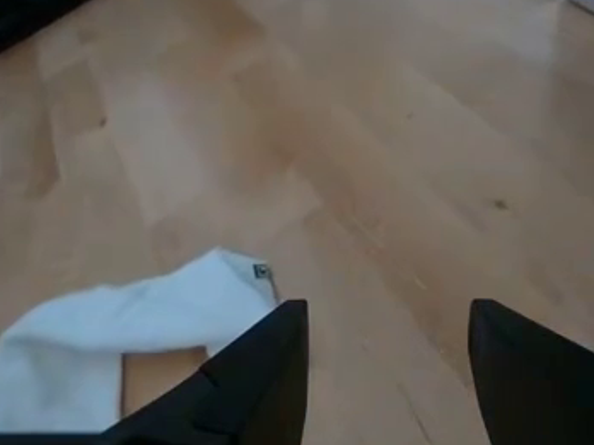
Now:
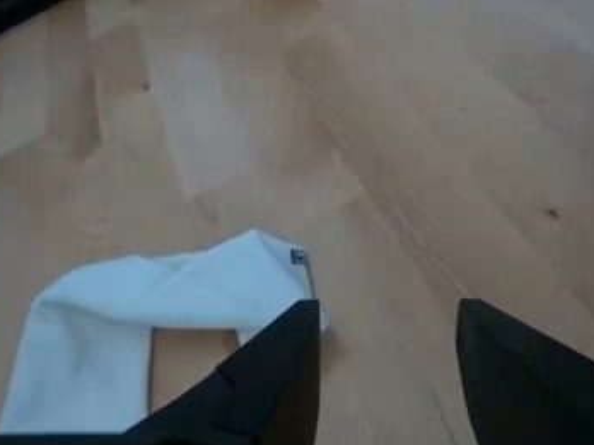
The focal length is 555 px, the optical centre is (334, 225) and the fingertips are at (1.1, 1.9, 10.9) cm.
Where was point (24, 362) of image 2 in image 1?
out of view
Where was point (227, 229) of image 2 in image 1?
[190, 251]
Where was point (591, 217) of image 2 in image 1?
[537, 206]
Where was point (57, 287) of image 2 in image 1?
[21, 324]
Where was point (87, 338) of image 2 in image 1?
[56, 371]
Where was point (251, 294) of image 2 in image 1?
[217, 310]
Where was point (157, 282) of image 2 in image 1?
[123, 309]
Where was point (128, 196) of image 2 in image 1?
[90, 229]
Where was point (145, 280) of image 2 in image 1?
[111, 308]
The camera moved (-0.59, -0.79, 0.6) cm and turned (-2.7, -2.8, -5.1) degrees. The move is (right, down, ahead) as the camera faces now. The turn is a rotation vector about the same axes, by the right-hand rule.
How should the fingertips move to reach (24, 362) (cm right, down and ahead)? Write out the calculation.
In image 1: out of view, so can't triangulate
Estimated depth: about 24.2 cm
Right of the camera: about -13.7 cm
Down from the camera: about 6.0 cm
Offset = (right, down, depth) - fingertips = (-13.7, 6.0, 24.2) - (1.1, 1.9, 10.9) = (-14.8, 4.1, 13.3) cm
Between the fingers? no
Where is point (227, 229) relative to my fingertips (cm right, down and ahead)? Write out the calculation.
In image 1: (190, 251)
Lens distortion: small
Corrected for the turn = (190, 251) rotated by (2.7, 2.8, 5.1) degrees = (218, 213)
Shift in y = 213 - 229 = -16 px
Pixels from centre = 213 - 225 = -12 px
Depth = (focal length * move down - pixels from centre * move ahead) / shift = (555 * (-0.79) - (-12) * 0.6) / (-16) = (-438.45 - (-7.2)) / (-16) = -431.25 / (-16) = 27.0 cm
Right of the camera = (x - centre x) * depth / focal length = (227 - 334) * 27.0 / 555 = -5.2 cm
Down from the camera = (y - centre y) * depth / focal length = (229 - 225) * 27.0 / 555 = 0.2 cm
Offset = (right, down, depth) - fingertips = (-5.2, 0.2, 27.0) - (1.1, 1.9, 10.9) = (-6.3, -1.7, 16.1) cm
Between the fingers? no
